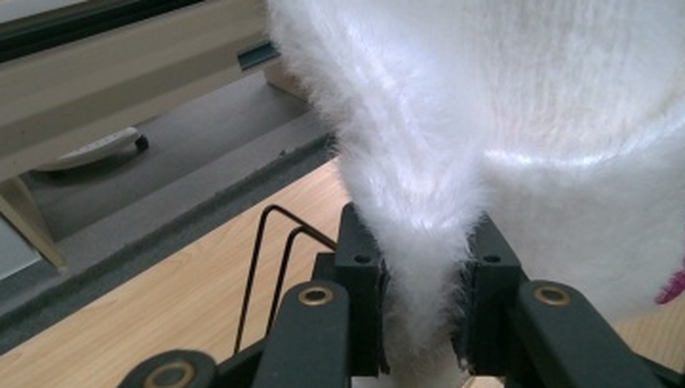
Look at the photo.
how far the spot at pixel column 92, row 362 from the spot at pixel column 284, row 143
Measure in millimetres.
1373 millimetres
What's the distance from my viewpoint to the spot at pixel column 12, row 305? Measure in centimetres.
123.3 centimetres
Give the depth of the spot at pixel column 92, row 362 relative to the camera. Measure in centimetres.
37.7 centimetres
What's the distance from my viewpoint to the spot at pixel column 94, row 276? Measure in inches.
51.2 inches
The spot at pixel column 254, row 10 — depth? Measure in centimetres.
140.8 centimetres
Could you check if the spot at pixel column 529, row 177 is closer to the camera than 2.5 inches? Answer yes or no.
no
